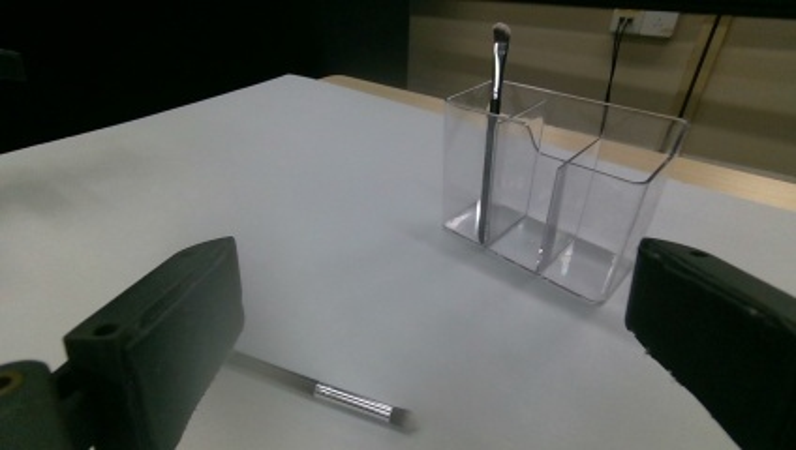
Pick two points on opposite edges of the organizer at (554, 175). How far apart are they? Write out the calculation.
Actual size ~ 11.4 cm
Edges: (509, 259), (574, 95)
Size in the image = sqrt((574 - 509)**2 + (259 - 95)**2) = 176 px
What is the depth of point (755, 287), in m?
0.069
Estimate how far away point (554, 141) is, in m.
0.280
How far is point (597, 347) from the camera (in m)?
0.222
